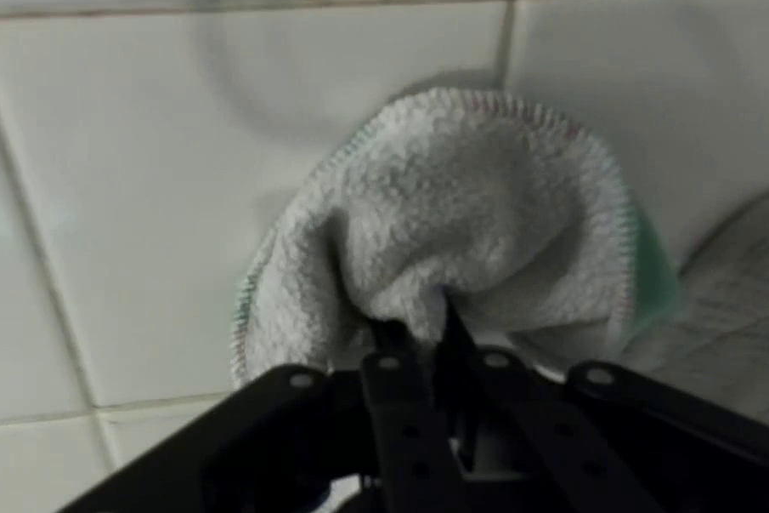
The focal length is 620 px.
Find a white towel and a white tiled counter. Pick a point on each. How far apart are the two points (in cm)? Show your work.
White towel: at (456, 196), depth ≈ 14.4 cm
White tiled counter: at (132, 230), depth ≈ 14.8 cm
Gap across the image ≈ 7.6 cm
Depth gap = 14.8 − 14.4 = 0.4 cm
Total distance = √(gap across the image² + depth gap²) = √(7.6² + 0.4²) = 7.6 cm
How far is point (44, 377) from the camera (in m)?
0.173
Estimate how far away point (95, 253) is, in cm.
15.0
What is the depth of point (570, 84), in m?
0.146
